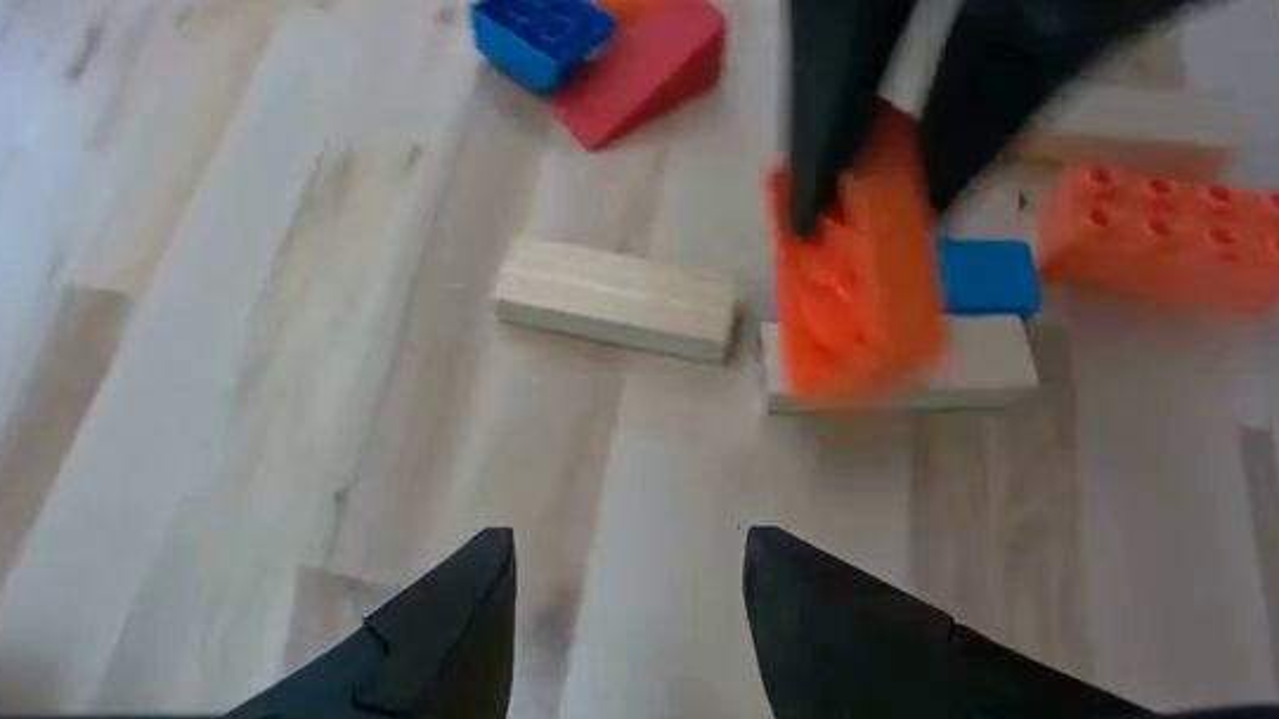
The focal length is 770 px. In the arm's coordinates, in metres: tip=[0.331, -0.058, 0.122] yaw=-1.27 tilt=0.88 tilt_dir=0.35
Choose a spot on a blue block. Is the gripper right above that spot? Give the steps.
Blue block: at (989, 280)
Spot straight below the gripper: (624, 711)
Offset right in the picture ≈ 0.114 m
Offset up in the picture ≈ 0.115 m
Picture right, in the arm's axes = (cos(yaw), sin(yaw)) = (cos(-1.27), sin(-1.27)) = (0.296, -0.955)
Picture up, in the arm's axes = (-sin(yaw), cos(yaw)) = (0.955, 0.296)
Move = offset right × picture right + offset up × picture up = 0.114 × (0.296, -0.955) + 0.115 × (0.955, 0.296) = (0.144, -0.075) m
Goal = tip + move = (0.331, -0.058) + (0.144, -0.075) = (0.475, -0.133) m
Length of the move = √(0.144² + (-0.075)²) = 0.162 m
Lined up (within 0.02 m)? 0.162 ≥ 0.02, so no
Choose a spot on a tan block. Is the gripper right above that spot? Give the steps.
Tan block: at (984, 363)
Spot straight below the gripper: (624, 711)
Offset right in the picture ≈ 0.107 m
Offset up in the picture ≈ 0.087 m
Picture right, in the arm's axes = (cos(yaw), sin(yaw)) = (cos(-1.27), sin(-1.27)) = (0.296, -0.955)
Picture up, in the arm's axes = (-sin(yaw), cos(yaw)) = (0.955, 0.296)
Move = offset right × picture right + offset up × picture up = 0.107 × (0.296, -0.955) + 0.087 × (0.955, 0.296) = (0.115, -0.076) m
Goal = tip + move = (0.331, -0.058) + (0.115, -0.076) = (0.446, -0.134) m
Length of the move = √(0.115² + (-0.076)²) = 0.138 m
Lined up (within 0.02 m)? 0.138 ≥ 0.02, so no
